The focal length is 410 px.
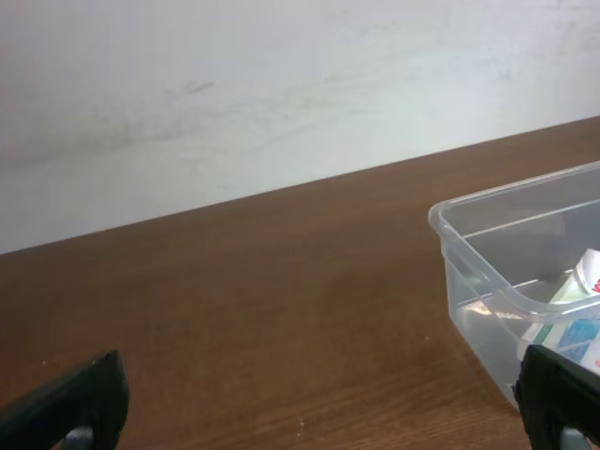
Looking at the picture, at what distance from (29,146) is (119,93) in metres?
0.143

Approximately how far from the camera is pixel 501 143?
622mm

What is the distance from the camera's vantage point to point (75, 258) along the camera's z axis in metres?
0.561

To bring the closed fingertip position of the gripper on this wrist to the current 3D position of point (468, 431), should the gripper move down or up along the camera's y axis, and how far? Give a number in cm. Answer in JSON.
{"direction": "down", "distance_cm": 9.6}

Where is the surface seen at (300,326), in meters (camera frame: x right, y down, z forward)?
(0.001, 0.090, 0.359)

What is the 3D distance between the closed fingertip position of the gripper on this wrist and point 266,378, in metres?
0.239

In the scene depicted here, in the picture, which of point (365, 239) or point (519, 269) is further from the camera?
point (365, 239)

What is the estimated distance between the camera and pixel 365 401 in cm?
28.0

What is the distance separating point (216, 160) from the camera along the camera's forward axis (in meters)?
0.603

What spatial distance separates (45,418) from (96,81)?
0.560 m

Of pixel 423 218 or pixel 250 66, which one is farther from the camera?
pixel 250 66

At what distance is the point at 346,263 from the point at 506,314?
0.723 feet

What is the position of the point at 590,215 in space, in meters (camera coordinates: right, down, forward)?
(0.241, -0.008, 0.319)

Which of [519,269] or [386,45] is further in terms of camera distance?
[386,45]

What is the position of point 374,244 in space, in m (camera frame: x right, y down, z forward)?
(0.083, 0.022, 0.448)

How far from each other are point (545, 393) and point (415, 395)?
0.701ft

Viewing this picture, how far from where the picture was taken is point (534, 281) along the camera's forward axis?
13.49 inches

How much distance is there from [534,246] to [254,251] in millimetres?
296

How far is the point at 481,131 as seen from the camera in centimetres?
63.2

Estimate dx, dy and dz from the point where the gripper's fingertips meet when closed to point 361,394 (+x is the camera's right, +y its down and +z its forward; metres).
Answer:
(0.039, 0.087, 0.191)

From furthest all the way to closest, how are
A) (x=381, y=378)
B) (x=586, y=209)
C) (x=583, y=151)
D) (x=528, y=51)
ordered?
(x=528, y=51), (x=583, y=151), (x=586, y=209), (x=381, y=378)

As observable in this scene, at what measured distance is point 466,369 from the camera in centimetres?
28.4

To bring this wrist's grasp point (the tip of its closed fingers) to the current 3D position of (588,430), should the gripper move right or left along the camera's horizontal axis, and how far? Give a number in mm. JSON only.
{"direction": "right", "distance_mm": 46}

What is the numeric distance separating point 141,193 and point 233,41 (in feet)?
0.827

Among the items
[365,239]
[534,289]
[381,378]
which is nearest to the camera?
[381,378]

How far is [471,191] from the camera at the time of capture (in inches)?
19.91

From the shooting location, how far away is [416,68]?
57.7 centimetres
